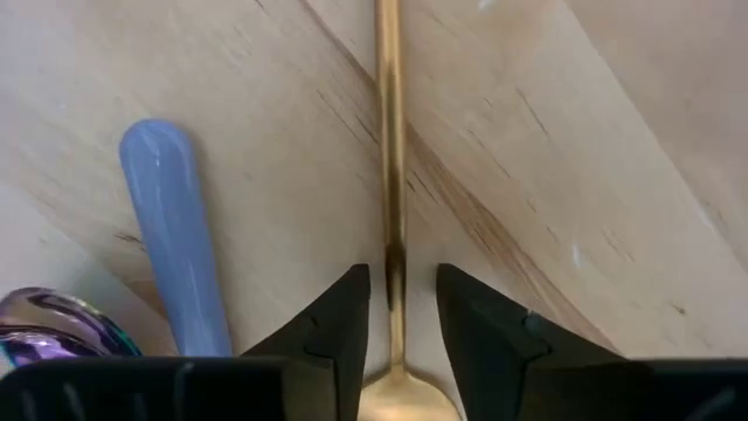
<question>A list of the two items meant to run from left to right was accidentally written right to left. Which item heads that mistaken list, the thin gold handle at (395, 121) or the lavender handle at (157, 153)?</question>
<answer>the thin gold handle</answer>
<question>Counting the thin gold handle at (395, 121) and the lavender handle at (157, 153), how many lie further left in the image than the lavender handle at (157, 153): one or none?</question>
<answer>none</answer>
